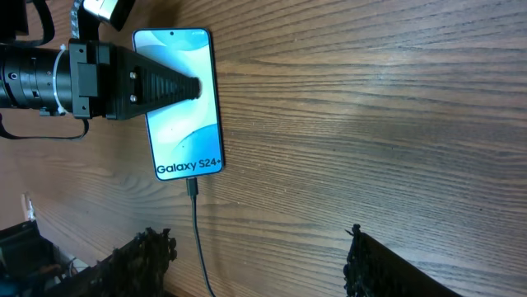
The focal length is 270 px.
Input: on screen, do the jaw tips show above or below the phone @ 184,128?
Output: below
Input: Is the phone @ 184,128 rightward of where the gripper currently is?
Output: no
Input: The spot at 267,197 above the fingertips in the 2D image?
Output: yes
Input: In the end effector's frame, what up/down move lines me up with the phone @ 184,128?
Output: 3.0 cm down
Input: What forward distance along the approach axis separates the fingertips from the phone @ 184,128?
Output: around 19.9 cm
